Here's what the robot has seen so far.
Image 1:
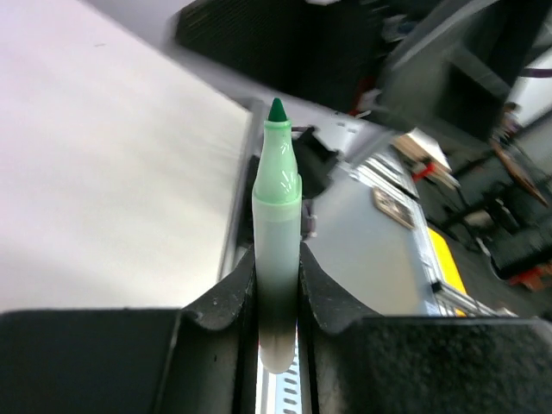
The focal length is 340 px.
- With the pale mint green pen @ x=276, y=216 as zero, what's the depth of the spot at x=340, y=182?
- About 0.680m
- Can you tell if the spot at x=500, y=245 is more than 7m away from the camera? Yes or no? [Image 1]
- No
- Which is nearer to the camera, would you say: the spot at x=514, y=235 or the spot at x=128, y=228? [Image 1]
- The spot at x=128, y=228
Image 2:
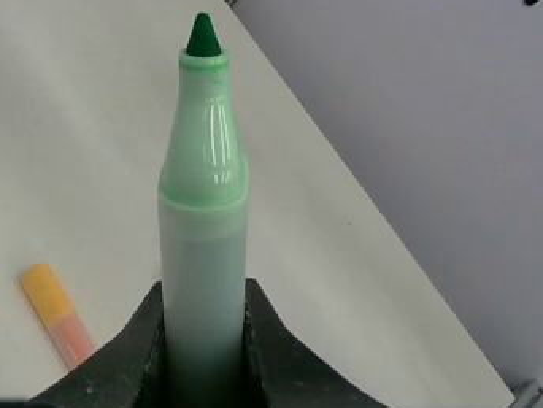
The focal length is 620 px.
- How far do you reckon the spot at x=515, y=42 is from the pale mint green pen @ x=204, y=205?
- About 0.790m
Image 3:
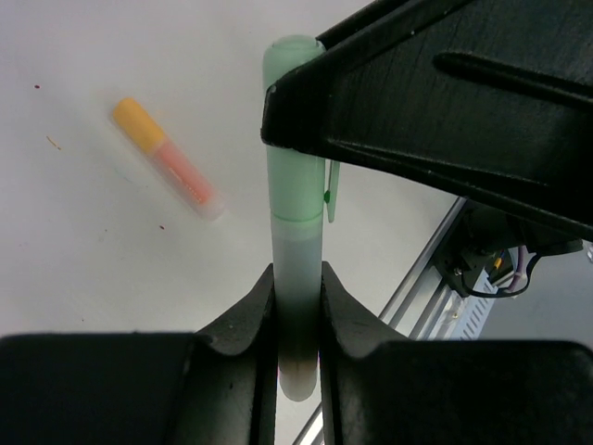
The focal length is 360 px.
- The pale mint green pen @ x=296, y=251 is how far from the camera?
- About 0.096m
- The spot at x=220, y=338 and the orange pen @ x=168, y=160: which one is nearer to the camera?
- The spot at x=220, y=338
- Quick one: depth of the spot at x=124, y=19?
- About 0.316m
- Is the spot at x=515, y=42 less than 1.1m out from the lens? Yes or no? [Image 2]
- Yes
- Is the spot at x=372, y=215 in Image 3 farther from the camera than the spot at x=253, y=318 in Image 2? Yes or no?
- Yes
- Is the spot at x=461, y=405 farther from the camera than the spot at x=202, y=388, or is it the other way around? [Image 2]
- The spot at x=461, y=405
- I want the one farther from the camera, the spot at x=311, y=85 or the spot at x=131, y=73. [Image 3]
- The spot at x=131, y=73
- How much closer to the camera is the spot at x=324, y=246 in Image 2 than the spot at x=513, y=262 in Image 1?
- 3.101m
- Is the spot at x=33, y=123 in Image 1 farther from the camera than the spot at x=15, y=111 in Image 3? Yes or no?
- Yes
